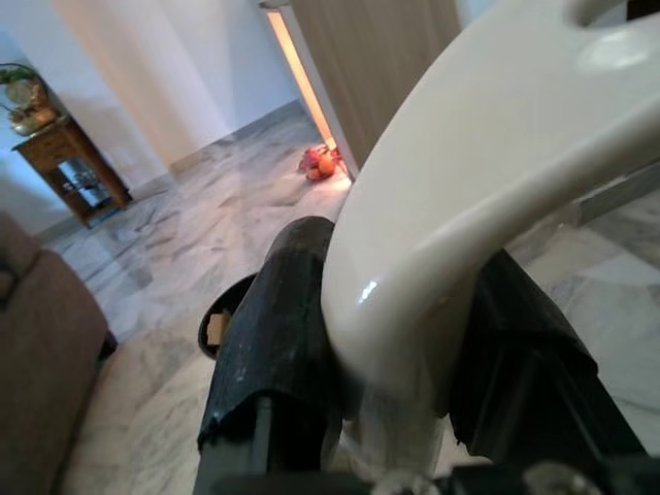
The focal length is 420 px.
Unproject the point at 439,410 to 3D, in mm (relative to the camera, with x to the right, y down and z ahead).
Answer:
(19, 29, 71)

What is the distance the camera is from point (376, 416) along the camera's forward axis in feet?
0.220

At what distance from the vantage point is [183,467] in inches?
41.04

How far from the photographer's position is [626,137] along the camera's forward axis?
5.1cm

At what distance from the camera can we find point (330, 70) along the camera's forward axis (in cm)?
119.1

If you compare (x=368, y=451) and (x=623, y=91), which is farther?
(x=368, y=451)

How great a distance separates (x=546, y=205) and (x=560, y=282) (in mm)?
1088

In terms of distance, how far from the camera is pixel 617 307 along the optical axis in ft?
2.979

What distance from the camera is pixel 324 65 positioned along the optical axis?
118.0 cm

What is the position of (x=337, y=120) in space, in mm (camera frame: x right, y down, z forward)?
(23, -374, 1280)

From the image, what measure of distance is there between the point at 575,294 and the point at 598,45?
106.8 cm

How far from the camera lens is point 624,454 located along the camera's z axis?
63 mm

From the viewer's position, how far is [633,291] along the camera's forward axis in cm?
92.0

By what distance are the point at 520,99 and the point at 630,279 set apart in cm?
109.9

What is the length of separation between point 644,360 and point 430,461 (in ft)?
3.219
